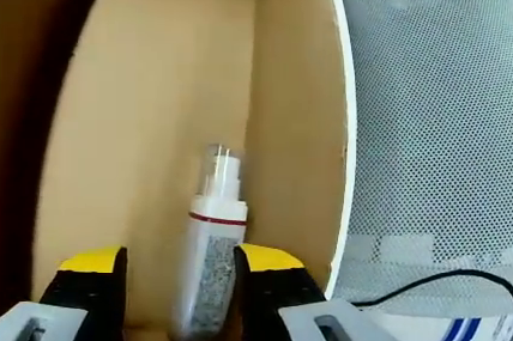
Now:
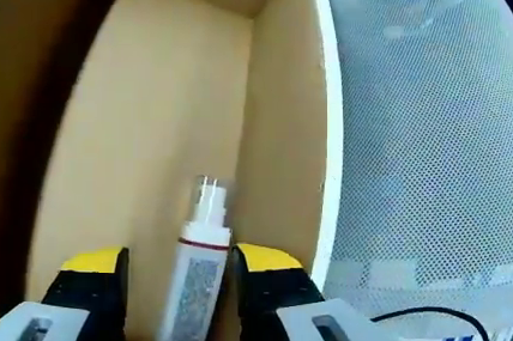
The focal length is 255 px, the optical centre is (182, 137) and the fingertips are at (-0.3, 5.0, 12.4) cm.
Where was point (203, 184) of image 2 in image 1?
[216, 155]
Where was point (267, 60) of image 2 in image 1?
[274, 24]
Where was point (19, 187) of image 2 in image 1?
[19, 172]
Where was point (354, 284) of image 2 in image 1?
[366, 258]
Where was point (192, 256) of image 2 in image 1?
[210, 234]
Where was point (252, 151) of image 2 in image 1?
[263, 118]
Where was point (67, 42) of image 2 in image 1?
[59, 19]
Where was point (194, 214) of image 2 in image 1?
[207, 188]
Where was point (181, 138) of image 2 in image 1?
[185, 108]
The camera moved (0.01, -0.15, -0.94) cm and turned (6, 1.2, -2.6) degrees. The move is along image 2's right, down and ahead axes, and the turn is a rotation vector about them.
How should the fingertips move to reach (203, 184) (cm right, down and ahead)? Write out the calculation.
Same point in image 1: (216, 155)
Lens distortion: small
Without the rotation = (216, 155) rotated by (-6, -1.2, 2.6) degrees = (210, 183)
Parallax in x = 210 - 203 = 7 px, too small to triangulate
Depth ≈ 15.4 cm
Right of the camera = (x - centre x) × depth / focal length = (203 - 182) × 15.4 / 255 = 1.3 cm
Down from the camera = (y - centre y) × depth / focal length = (184 - 137) × 15.4 / 255 = 2.8 cm
Offset = (right, down, depth) - fingertips = (1.3, 2.8, 15.4) - (-0.3, 5.0, 12.4) = (1.6, -2.2, 3.0) cm
Would the fingertips close on that exact spot? no
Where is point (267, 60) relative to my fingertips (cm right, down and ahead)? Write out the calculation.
Same point in image 1: (274, 24)
Lens distortion: too large to triangulate
Depth ≈ 17.0 cm
Right of the camera ≈ 6.1 cm
Down from the camera ≈ -5.5 cm
Offset = (right, down, depth) - fingertips = (6.1, -5.5, 17.0) - (-0.3, 5.0, 12.4) = (6.4, -10.5, 4.6) cm
Would the fingertips close on that exact spot? no
